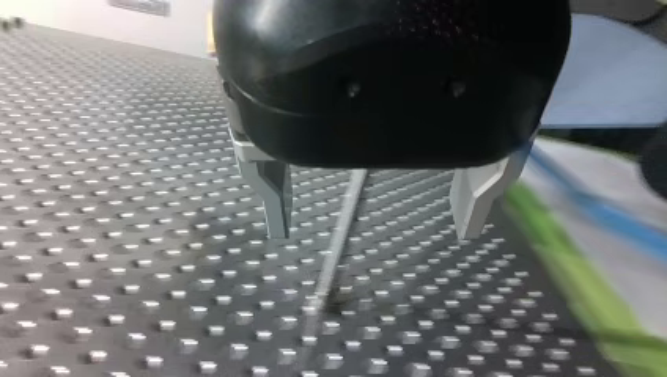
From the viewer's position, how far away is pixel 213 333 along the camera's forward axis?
7.89 inches

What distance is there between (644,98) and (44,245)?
831mm

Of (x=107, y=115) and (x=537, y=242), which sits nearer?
(x=537, y=242)

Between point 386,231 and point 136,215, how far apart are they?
0.150 m

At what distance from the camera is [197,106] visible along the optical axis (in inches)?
17.45

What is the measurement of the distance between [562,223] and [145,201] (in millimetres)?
322

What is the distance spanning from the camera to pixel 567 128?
27.37 inches

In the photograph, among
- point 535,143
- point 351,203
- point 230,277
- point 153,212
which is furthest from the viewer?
point 535,143

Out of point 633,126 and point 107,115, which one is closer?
point 107,115

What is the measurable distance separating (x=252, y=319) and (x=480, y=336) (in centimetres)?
11.3

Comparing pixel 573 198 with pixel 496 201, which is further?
pixel 573 198

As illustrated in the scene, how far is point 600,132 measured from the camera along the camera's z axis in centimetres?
72.0

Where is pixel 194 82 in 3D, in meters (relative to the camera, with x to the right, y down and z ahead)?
(-0.154, -0.129, 0.510)

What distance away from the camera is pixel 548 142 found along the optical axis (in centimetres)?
65.6

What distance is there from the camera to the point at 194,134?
383 millimetres

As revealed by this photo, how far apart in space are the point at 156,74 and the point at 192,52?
1.906ft

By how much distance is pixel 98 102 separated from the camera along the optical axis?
0.397m

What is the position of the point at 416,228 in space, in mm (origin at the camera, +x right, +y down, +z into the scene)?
(53, 17, 328)

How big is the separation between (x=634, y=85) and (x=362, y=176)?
29.88 inches

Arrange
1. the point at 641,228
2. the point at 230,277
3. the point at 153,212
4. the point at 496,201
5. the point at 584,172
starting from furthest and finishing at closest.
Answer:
the point at 584,172 → the point at 641,228 → the point at 496,201 → the point at 153,212 → the point at 230,277

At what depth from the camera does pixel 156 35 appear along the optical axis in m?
1.014

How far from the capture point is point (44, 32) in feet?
1.823

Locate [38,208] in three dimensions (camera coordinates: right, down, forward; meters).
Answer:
(-0.155, 0.002, 0.248)
